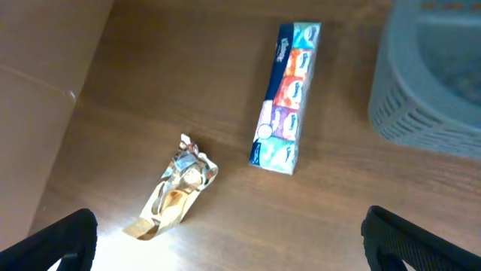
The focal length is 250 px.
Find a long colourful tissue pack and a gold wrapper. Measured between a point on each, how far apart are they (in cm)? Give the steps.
Long colourful tissue pack: at (279, 125), depth: about 40.7 cm
Gold wrapper: at (189, 175), depth: about 43.9 cm
Offset across the image: about 18.0 cm
Depth offset = 43.9 - 40.7 = 3.2 cm
Total distance = sqrt(offset across the image^2 + depth offset^2) = sqrt(18.0^2 + 3.2^2) = 18.3 cm
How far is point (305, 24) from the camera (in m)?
0.434
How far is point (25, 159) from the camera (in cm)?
52.9
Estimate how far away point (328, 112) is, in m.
0.452
